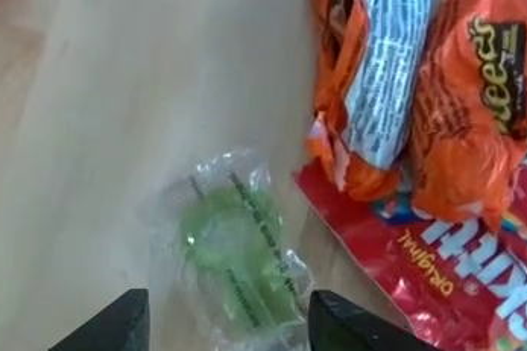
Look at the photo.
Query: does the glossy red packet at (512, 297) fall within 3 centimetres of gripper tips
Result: no
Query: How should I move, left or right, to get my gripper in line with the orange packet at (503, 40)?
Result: Hmm, right.
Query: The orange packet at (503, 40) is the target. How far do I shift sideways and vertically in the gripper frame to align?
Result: Go 2.6 inches right and 2.3 inches up.
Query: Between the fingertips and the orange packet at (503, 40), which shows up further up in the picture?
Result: The orange packet at (503, 40) is further up in the picture.
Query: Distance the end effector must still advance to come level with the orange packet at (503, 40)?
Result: Close to 1.3 inches.
